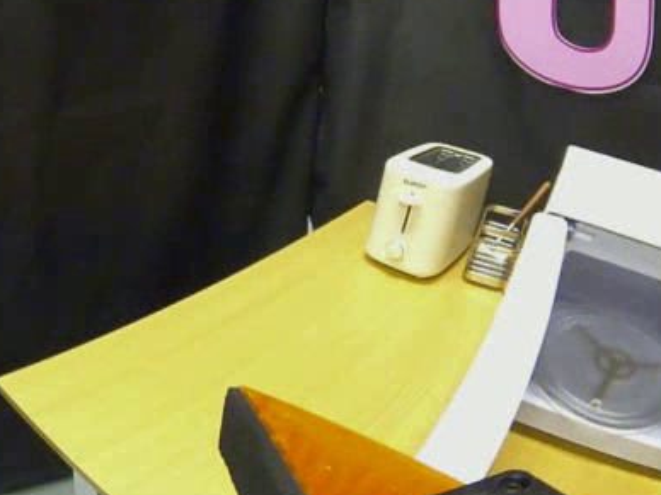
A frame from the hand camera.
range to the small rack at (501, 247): 786 mm
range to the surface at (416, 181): 720 mm
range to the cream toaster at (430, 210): 723 mm
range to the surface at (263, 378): 522 mm
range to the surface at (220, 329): 573 mm
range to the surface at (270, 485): 112 mm
